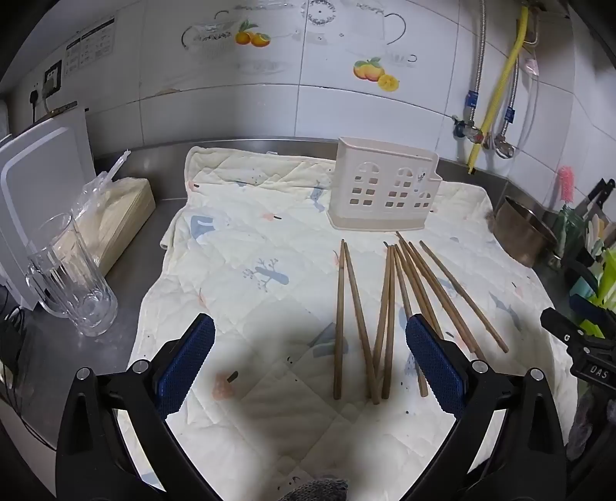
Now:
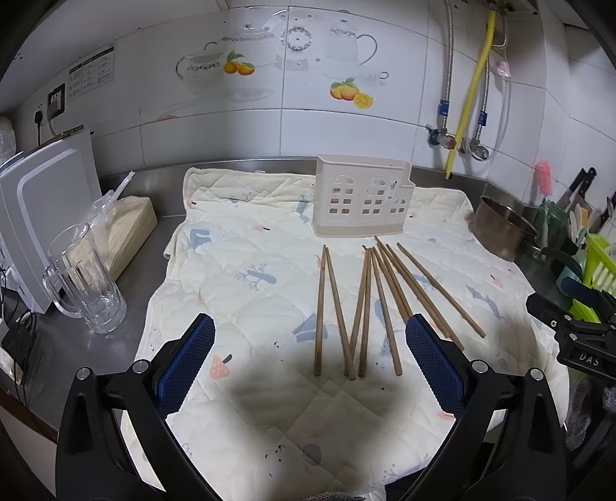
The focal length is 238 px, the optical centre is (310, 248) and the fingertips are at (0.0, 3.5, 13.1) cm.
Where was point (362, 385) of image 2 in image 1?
[385, 410]
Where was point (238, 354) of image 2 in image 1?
[245, 370]
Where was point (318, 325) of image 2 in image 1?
[337, 337]
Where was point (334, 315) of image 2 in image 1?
[355, 324]
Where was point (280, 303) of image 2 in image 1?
[293, 309]
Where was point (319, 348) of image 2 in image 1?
[339, 365]
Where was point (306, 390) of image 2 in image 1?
[323, 414]
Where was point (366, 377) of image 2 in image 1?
[390, 400]
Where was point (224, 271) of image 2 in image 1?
[228, 266]
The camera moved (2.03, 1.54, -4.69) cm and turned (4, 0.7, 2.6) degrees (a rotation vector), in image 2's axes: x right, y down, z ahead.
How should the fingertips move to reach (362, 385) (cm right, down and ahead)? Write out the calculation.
Match in image 1: (385, 410)
Lens distortion: too large to triangulate
Depth ≈ 21.2 cm
Right of the camera ≈ 5.4 cm
Down from the camera ≈ 14.2 cm
Offset = (right, down, depth) - fingertips = (5.4, 14.2, 21.2) - (0.0, 3.5, 13.1) = (5.4, 10.7, 8.1) cm
Would the fingertips close on that exact spot? no
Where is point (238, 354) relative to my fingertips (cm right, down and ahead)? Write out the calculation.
Match in image 1: (245, 370)
Lens distortion: too large to triangulate
Depth ≈ 23.3 cm
Right of the camera ≈ -7.8 cm
Down from the camera ≈ 11.5 cm
Offset = (right, down, depth) - fingertips = (-7.8, 11.5, 23.3) - (0.0, 3.5, 13.1) = (-7.8, 8.0, 10.2) cm
Would the fingertips close on that exact spot? no
